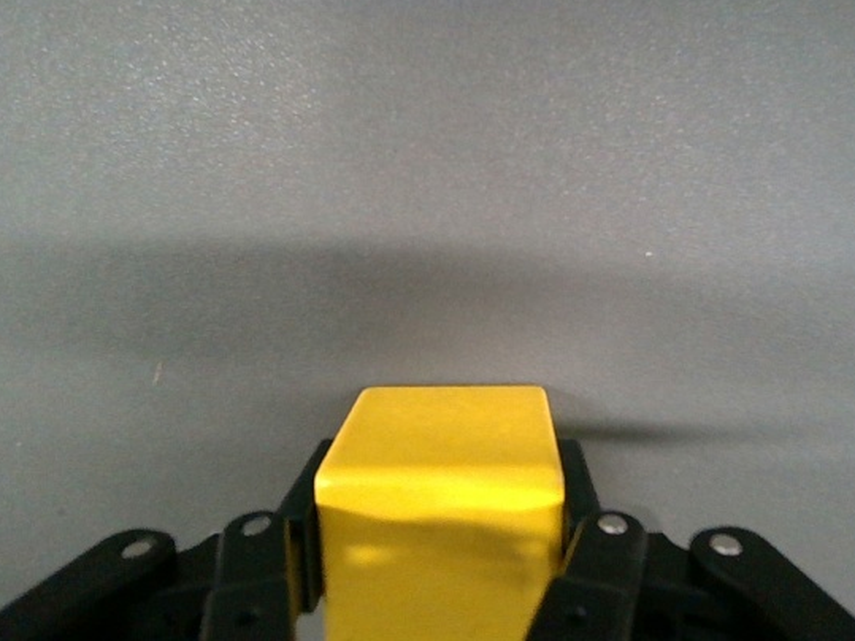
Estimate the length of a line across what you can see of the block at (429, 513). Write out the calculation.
Real span: about 4.9 cm
Edges: (318, 513), (565, 513)
Span in the image = 565 - 318 = 247 px
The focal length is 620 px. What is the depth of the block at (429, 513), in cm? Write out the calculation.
Depth = focal length * real span / span in the image = 620 * 4.9 / 247 = 12.3 cm
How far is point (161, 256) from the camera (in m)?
0.166
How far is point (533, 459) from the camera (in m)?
0.127
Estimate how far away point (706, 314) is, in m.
0.166
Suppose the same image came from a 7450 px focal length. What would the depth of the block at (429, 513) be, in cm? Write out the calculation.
Depth = focal length * real span / span in the image = 7450 * 4.9 / 247 = 147.8 cm
